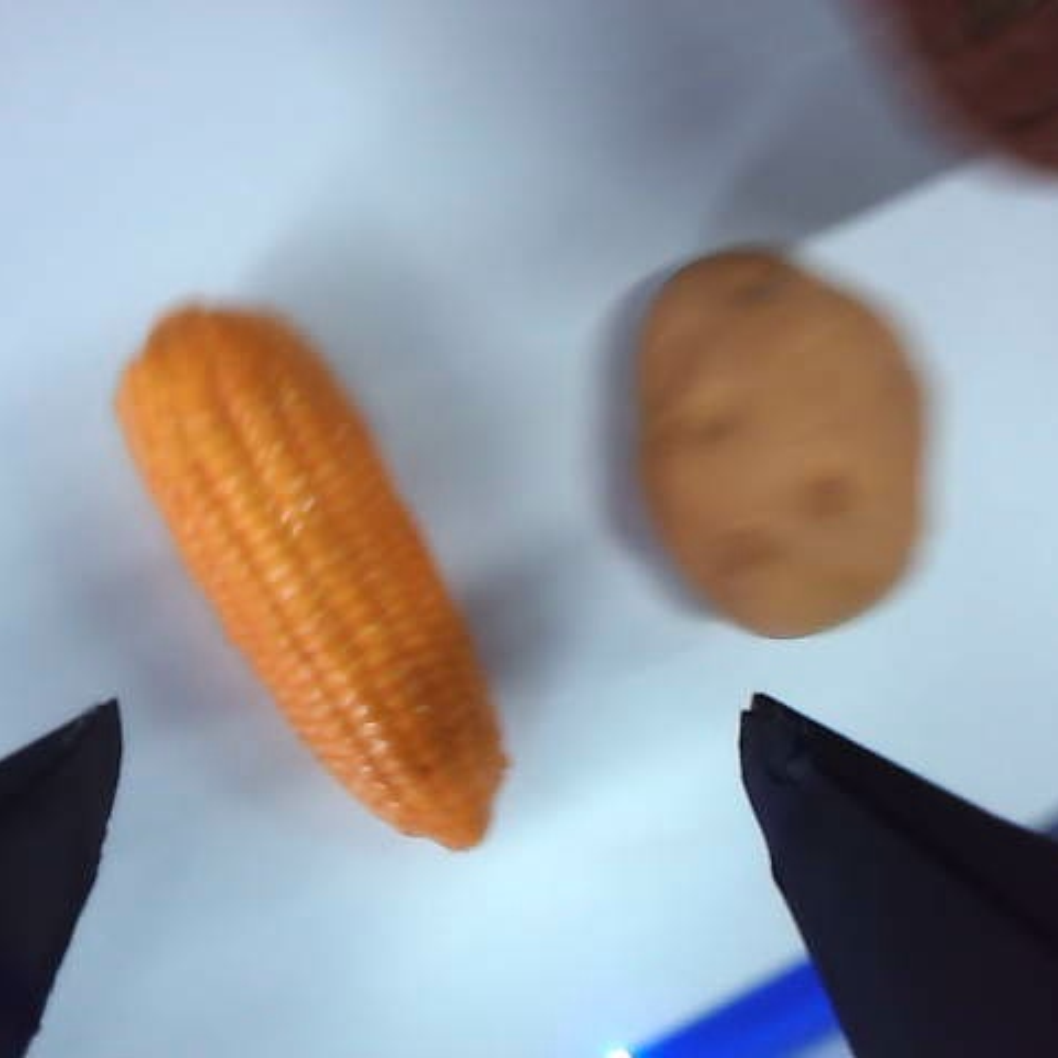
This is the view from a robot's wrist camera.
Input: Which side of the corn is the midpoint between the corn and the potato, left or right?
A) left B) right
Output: B
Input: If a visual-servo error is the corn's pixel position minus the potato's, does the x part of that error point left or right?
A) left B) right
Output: A
